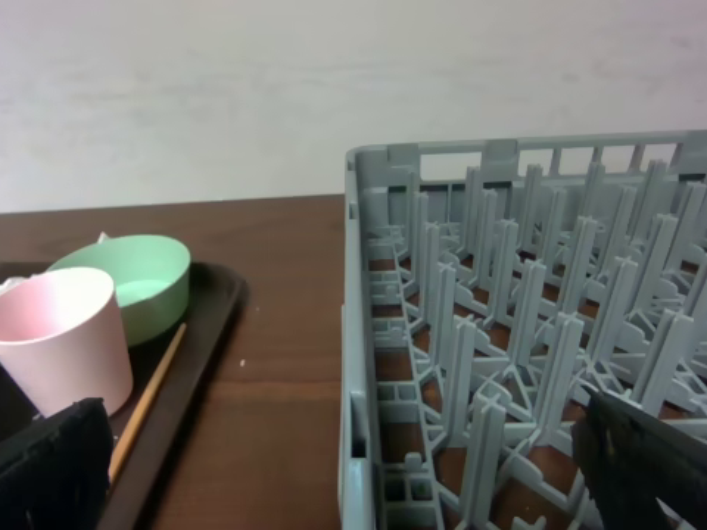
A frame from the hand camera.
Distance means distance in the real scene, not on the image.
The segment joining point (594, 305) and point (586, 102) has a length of 30.8 cm.
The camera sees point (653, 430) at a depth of 7.6 cm.
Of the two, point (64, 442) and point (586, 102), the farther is point (586, 102).
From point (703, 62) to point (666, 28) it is 6.5 cm.
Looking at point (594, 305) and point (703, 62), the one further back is point (703, 62).
